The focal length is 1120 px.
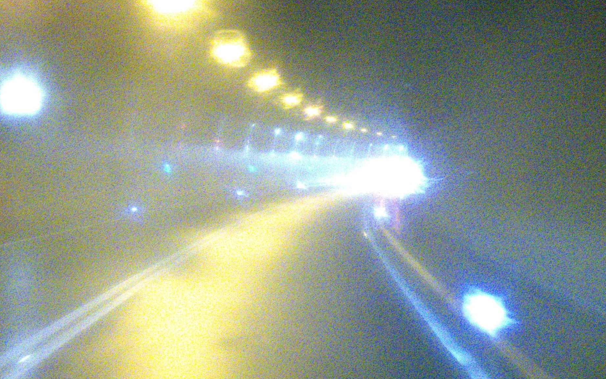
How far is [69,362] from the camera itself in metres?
8.68

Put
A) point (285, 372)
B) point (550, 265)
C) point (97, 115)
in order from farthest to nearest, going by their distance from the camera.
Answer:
point (97, 115)
point (550, 265)
point (285, 372)

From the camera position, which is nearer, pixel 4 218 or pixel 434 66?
pixel 4 218

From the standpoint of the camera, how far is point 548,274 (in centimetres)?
1291

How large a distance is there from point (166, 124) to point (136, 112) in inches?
233

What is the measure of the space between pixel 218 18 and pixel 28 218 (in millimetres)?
6707

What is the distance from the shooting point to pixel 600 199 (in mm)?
11517

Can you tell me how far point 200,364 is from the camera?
8.61 meters

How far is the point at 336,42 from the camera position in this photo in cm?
3162

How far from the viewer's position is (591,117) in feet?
39.0

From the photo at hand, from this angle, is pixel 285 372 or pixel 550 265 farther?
pixel 550 265

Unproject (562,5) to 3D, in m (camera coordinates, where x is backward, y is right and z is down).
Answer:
(-12.77, 2.96, -2.08)

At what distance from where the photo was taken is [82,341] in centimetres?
984

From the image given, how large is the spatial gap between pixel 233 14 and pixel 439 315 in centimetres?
1551

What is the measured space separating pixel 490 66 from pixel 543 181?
505 centimetres

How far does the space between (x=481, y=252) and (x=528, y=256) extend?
369 cm

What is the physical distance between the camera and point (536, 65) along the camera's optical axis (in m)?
14.8

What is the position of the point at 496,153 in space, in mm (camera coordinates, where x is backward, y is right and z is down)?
(-18965, 3281, -615)

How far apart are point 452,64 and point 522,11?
9.05 m

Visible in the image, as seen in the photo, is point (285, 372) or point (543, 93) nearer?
point (285, 372)

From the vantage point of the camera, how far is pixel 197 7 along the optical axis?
24.7 meters

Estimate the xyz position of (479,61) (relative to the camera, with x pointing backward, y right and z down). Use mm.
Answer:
(-20184, 3186, -2291)

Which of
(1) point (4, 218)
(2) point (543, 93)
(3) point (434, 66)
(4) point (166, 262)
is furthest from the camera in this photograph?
(3) point (434, 66)
